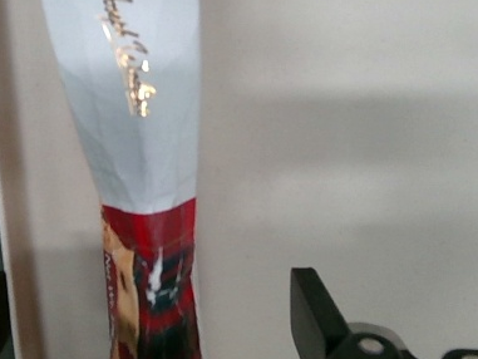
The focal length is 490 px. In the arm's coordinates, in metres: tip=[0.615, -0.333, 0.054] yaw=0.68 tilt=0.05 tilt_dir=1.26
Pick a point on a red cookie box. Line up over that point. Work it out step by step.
Red cookie box: pixel (122, 59)
Spot straight below the gripper: (145, 271)
Offset right in the image ≈ -0.002 m
Offset up in the image ≈ 0.072 m
Image right, in the arm's axes = (cos(yaw), sin(yaw)) = (cos(0.68), sin(0.68)) = (0.778, 0.629)
Image up, in the arm's axes = (-sin(yaw), cos(yaw)) = (-0.629, 0.778)
Move = offset right × image right + offset up × image up = -0.002 × (0.778, 0.629) + 0.072 × (-0.629, 0.778) = (-0.047, 0.055) m
New position = tip + move = (0.615, -0.333) + (-0.047, 0.055) = (0.568, -0.278) m
Length of the move = √((-0.047)² + 0.055²) = 0.072 m
Lined up before moving (within 0.02 m)? 0.072 ≥ 0.02, so no
